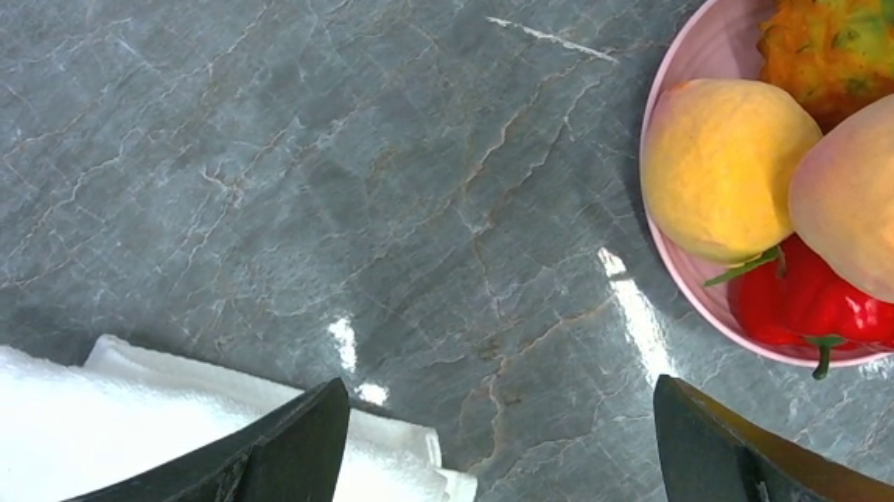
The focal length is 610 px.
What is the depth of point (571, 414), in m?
0.31
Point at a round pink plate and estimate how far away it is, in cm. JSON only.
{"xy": [717, 42], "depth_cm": 29.8}
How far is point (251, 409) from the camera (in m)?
0.26
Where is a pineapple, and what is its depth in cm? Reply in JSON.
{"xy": [882, 19], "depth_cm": 21.8}
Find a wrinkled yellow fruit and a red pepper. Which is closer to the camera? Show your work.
Wrinkled yellow fruit: pixel (726, 140), depth ≈ 23.2 cm
Red pepper: pixel (789, 300), depth ≈ 26.7 cm
Compare the depths: 23.2 < 26.7
Closer to the camera: wrinkled yellow fruit
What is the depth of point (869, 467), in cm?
34.0
